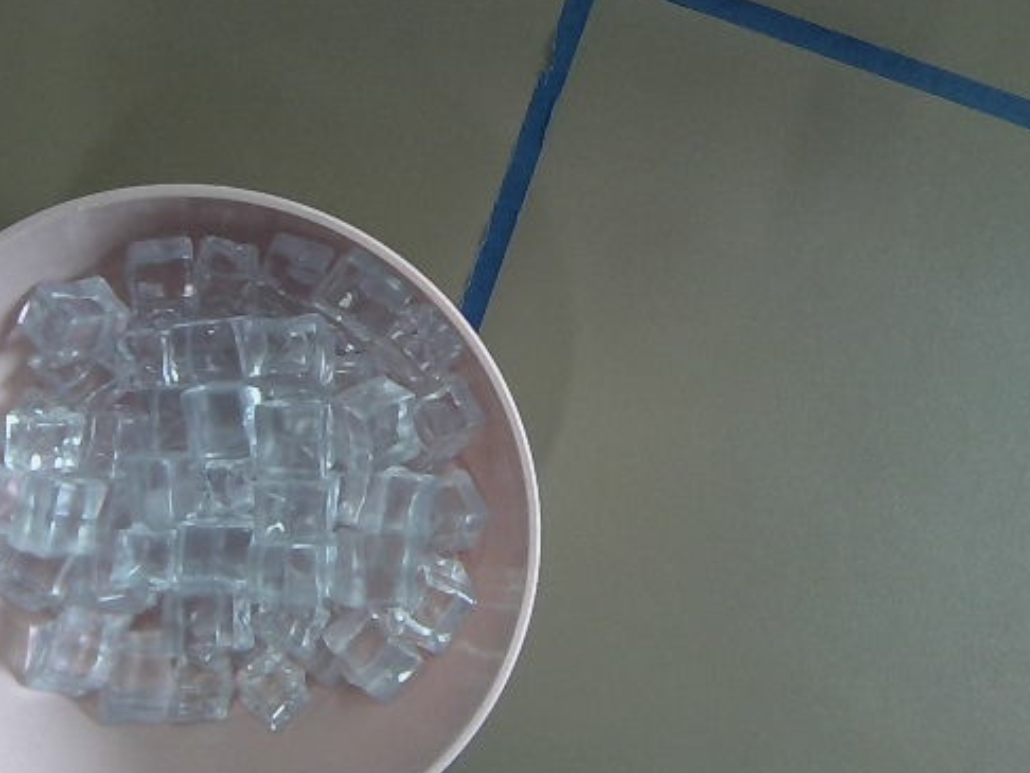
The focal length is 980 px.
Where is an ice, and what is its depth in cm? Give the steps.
Pixel: (272, 687)
Endpoints: (248, 663), (297, 712)
Size in pixels = sqrt((297 - 248)**2 + (712 - 663)**2) = 69 px
Actual size ~ 2.4 cm
Depth = focal length * actual size / size in pixels = 980 * 2.4 / 69 = 34.1 cm
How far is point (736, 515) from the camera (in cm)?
38.2
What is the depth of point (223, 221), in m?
0.31
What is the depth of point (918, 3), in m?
0.37
